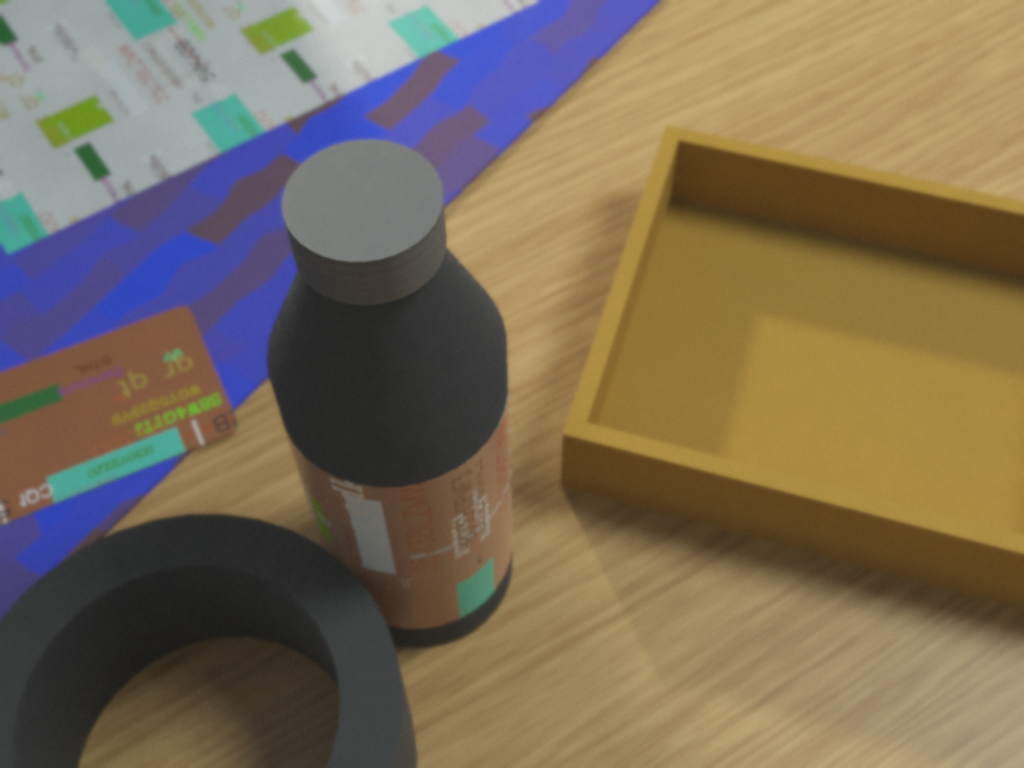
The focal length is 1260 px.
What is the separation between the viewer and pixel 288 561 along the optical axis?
0.32 m

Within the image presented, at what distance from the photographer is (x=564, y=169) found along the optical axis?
0.45 m

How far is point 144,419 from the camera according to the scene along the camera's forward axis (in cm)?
39.3

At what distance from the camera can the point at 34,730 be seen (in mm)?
307

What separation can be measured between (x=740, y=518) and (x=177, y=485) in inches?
6.64

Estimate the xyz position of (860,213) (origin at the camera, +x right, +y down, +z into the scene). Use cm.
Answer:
(11.6, -5.7, 41.9)

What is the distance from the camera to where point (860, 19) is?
49.2 centimetres

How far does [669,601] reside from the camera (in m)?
0.36

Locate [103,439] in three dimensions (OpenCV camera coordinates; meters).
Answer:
(-0.126, 0.017, 0.389)

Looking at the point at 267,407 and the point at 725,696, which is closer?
the point at 725,696

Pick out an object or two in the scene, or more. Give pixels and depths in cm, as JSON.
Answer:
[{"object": "bottle", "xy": [395, 391], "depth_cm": 25.3}]

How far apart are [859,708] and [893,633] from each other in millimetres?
25

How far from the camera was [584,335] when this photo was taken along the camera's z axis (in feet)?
1.35

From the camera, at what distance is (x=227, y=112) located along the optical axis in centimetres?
46.5

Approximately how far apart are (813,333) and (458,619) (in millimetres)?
152

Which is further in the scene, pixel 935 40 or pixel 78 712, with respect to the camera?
pixel 935 40

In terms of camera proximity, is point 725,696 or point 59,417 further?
point 59,417

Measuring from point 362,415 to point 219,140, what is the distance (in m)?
0.23
